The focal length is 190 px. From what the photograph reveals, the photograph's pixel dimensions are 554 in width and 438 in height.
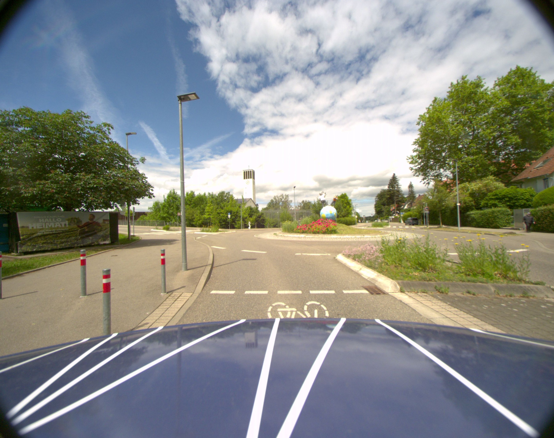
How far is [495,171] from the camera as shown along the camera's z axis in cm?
3309

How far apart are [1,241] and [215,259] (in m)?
10.8

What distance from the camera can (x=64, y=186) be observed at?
30.1 feet

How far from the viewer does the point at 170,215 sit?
149 feet

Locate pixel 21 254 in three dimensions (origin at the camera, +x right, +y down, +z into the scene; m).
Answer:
(-11.49, 1.48, 8.73)

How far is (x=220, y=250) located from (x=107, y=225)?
738 cm

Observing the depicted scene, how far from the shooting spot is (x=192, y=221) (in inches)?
1611

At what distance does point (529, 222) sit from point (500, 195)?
24.0 feet

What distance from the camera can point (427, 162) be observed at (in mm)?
36028

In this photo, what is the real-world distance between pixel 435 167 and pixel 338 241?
1286 inches

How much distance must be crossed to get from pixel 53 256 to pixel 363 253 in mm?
13340

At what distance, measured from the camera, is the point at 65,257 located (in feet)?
28.3

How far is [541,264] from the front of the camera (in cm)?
652

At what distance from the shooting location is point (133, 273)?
5.89 meters

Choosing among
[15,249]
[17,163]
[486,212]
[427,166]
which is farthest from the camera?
[427,166]

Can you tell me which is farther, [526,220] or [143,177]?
[526,220]

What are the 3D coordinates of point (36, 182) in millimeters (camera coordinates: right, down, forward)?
(-11742, -1852, 9442)

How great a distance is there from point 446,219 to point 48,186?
4716 centimetres

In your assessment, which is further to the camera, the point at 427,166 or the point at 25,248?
the point at 427,166

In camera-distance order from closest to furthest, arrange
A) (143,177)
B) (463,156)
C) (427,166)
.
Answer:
(143,177) → (463,156) → (427,166)

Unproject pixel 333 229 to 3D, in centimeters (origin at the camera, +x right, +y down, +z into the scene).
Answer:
(495, 72, 1730)

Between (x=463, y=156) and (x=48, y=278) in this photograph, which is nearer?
(x=48, y=278)

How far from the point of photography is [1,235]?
31.2ft
